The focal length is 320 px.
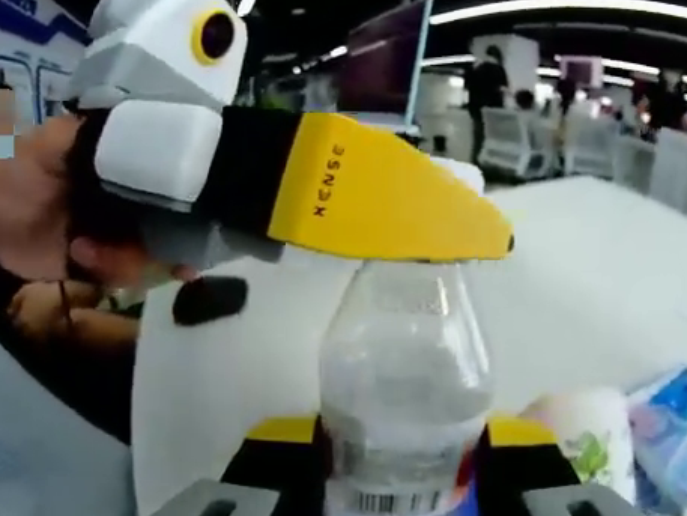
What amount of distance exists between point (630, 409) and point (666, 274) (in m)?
0.339

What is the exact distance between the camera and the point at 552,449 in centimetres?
6.4

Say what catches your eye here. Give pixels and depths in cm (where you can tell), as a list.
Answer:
- clear plastic water bottle (397, 360)
- white table (606, 286): 29.5 cm
- blue packet (684, 432)

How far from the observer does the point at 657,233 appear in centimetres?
40.6

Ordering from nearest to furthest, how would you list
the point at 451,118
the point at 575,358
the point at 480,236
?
the point at 480,236 → the point at 575,358 → the point at 451,118

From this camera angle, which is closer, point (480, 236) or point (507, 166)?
point (480, 236)

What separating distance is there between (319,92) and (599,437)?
16.265 ft

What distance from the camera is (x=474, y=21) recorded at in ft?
11.671

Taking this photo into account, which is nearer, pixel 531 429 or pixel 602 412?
pixel 531 429

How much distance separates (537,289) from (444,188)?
0.330 m

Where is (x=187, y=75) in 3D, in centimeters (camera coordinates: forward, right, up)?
(10.1, -6.5, 7.2)

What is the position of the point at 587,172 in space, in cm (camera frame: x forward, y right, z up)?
(199.1, 195.8, 75.2)

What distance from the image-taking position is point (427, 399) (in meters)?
0.074

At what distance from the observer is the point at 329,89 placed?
4290 mm

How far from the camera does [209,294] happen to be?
34.4 cm

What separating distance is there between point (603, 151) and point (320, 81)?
3.861 metres

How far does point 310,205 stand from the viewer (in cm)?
5.7

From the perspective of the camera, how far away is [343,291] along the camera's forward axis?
0.356 metres
